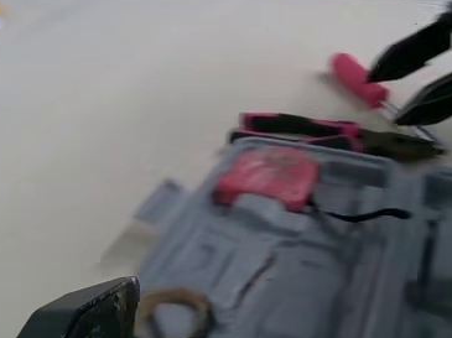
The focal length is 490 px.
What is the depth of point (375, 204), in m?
0.301
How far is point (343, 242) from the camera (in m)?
0.283
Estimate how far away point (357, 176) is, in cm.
33.0
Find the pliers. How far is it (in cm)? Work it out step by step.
Position in the image: (348, 136)
Edge pixels: (240, 125), (443, 149)
Span in pixels = sqrt((443 - 240)^2 + (149 - 125)^2) = 204 px
Real span ≈ 15.9 cm
Depth = focal length * real span / span in pixels = 490 * 15.9 / 204 = 38.2 cm
